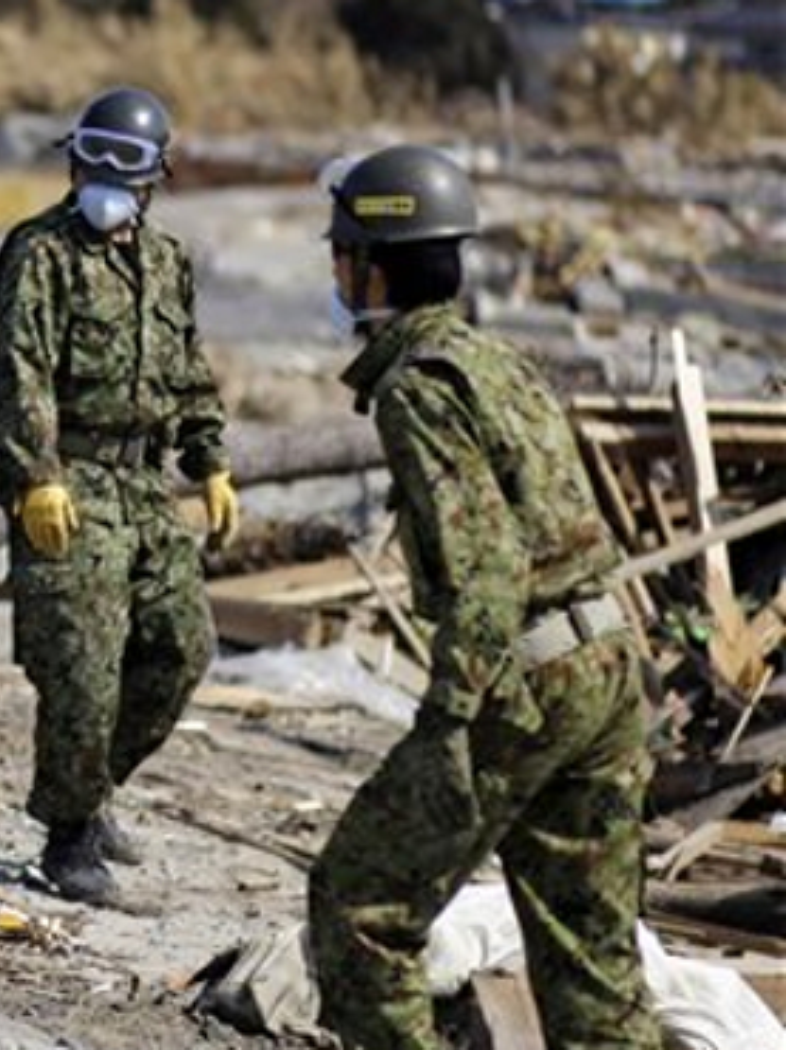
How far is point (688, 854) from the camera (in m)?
17.144
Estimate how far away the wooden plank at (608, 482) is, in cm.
1955.6
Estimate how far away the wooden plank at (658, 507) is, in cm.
1987.2
